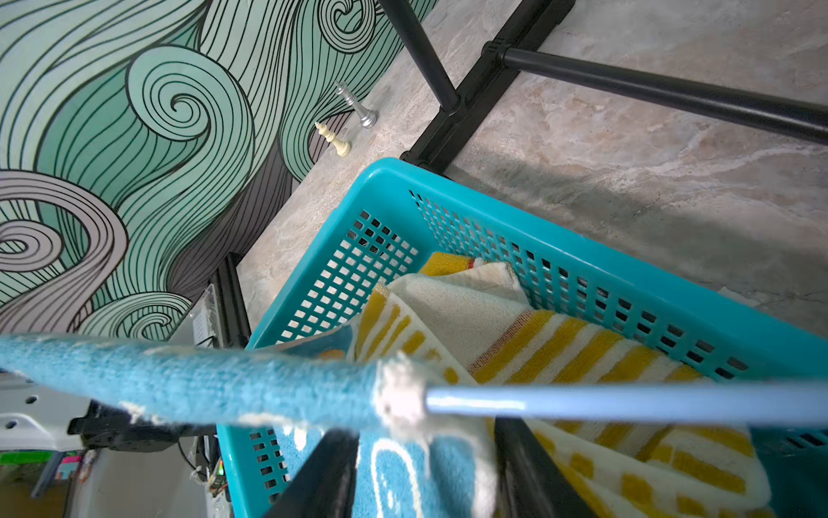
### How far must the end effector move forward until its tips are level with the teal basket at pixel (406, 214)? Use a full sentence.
Along where the gripper points, the separation between its tips and the teal basket at pixel (406, 214) is 0.213 m.

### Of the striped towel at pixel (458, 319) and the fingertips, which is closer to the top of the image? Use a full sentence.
The striped towel at pixel (458, 319) is closer to the top edge than the fingertips.

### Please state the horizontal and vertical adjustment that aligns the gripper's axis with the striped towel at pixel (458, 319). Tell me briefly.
It's 0.024 m to the right and 0.037 m down.

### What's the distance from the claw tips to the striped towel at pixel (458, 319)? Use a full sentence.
The distance separating the striped towel at pixel (458, 319) from the fingertips is 0.108 m.

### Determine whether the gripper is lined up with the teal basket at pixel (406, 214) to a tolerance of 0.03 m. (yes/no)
yes

